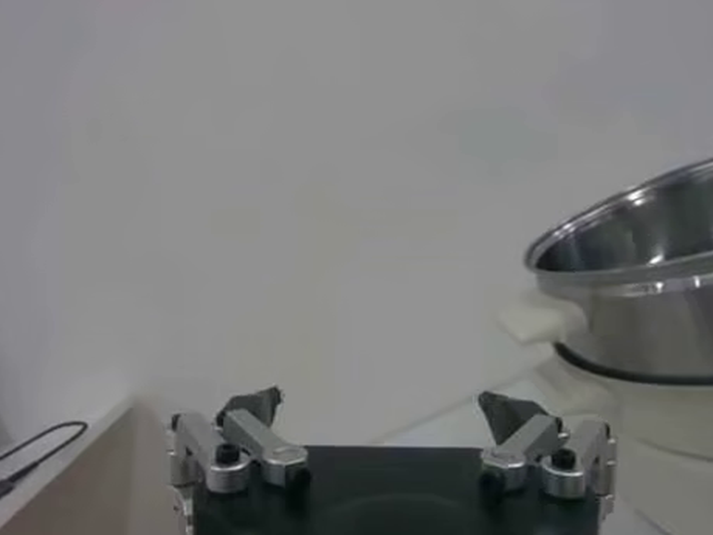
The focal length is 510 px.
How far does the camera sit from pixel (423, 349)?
26.7 inches.
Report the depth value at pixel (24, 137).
25.2 inches.
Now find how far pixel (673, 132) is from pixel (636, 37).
5.1 inches.
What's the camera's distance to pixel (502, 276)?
26.4 inches.
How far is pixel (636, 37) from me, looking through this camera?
25.1 inches.
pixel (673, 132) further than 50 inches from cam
No.
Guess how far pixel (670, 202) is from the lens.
18.2 inches.
